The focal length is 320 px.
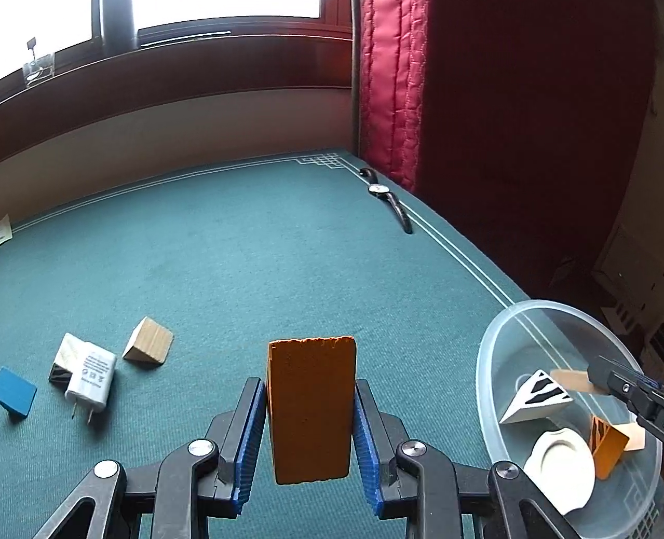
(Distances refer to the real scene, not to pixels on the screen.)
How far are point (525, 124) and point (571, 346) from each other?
0.419 metres

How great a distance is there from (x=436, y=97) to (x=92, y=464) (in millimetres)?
537

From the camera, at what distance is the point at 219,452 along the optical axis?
0.232 ft

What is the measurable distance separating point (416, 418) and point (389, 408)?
2.1 cm

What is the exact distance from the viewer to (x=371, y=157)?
0.544 meters

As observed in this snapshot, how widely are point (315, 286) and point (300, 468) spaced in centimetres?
19.6

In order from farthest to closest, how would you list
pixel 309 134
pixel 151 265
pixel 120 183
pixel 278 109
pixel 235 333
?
pixel 309 134, pixel 278 109, pixel 120 183, pixel 151 265, pixel 235 333

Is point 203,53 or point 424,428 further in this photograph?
point 203,53

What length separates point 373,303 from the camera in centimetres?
27.6

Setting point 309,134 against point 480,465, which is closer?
point 480,465

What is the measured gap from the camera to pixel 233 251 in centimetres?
31.7

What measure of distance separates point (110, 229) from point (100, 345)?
20.0 cm

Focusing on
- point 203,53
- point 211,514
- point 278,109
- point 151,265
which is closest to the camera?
point 211,514

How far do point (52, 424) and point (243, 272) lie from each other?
21.9 centimetres

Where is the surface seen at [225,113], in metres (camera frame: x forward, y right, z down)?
(0.502, -0.182, -0.283)

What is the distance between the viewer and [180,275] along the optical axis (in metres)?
0.283

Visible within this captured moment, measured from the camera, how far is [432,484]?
6.0 cm

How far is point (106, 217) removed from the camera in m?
0.362

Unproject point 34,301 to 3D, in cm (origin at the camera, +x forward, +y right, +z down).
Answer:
(23.2, -31.8, 2.3)

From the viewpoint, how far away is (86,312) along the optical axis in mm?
233

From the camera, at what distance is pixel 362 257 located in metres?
0.328

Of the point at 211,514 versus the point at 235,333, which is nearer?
the point at 211,514

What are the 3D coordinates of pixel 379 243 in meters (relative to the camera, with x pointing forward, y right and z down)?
(0.351, 0.052, -0.029)
